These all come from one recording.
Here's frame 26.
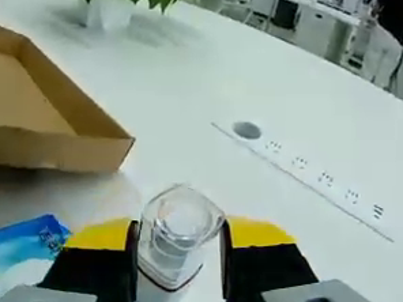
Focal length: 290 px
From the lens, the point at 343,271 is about 23.8 cm away.
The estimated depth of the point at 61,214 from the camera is 22.5 cm.
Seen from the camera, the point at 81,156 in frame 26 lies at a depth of 21.2 cm.
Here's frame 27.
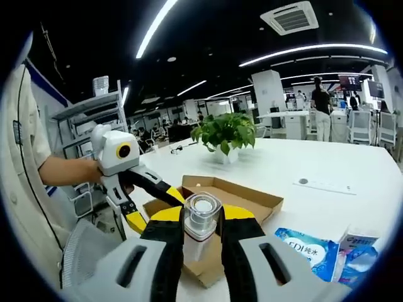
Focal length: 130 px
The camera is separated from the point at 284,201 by 35.0 cm.
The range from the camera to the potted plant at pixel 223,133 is 67.2 cm.
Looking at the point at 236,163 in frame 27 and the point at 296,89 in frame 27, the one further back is the point at 296,89 in frame 27.
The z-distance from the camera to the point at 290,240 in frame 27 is 18.2 cm.
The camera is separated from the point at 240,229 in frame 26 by 10.3 cm.
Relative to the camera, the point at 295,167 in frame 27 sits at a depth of 51.1 cm.
